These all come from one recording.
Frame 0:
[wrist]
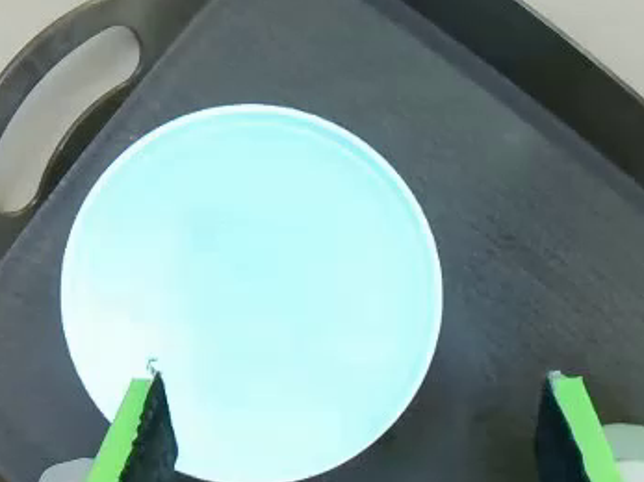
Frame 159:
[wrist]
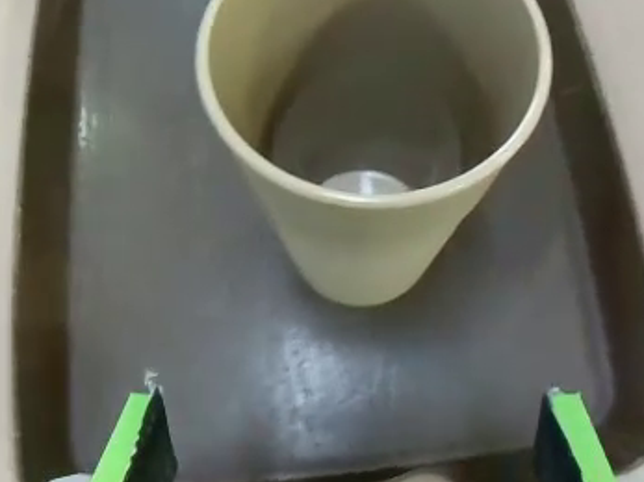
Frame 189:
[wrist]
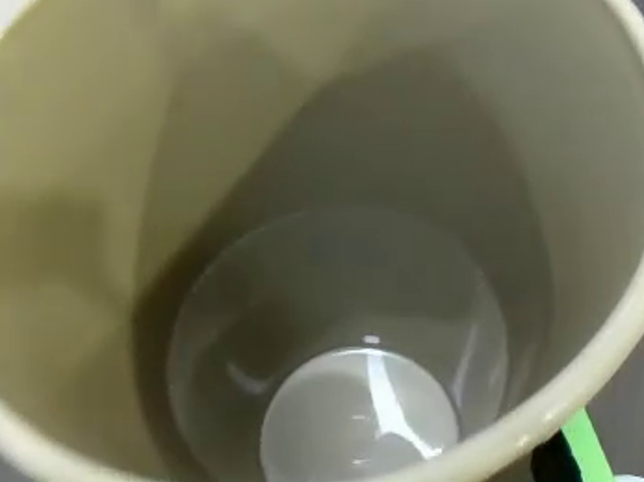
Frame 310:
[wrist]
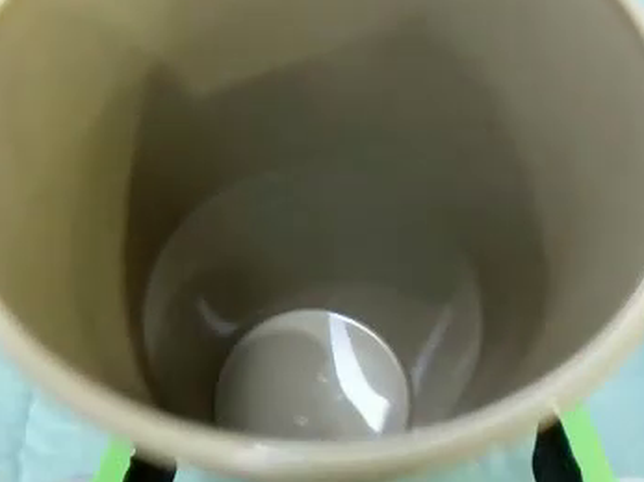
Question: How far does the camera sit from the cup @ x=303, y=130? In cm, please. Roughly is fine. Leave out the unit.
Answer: 13

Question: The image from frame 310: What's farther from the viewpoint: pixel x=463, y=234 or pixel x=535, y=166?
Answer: pixel x=463, y=234

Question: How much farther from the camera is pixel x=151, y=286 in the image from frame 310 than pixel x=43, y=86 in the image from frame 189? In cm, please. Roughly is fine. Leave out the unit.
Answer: 4

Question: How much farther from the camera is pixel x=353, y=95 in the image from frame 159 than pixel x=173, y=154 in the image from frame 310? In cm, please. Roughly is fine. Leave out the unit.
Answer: 14

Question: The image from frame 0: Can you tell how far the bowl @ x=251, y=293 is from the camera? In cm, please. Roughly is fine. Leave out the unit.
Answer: 19

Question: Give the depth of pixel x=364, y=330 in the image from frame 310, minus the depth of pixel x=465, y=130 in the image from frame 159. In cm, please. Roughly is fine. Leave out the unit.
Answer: -6

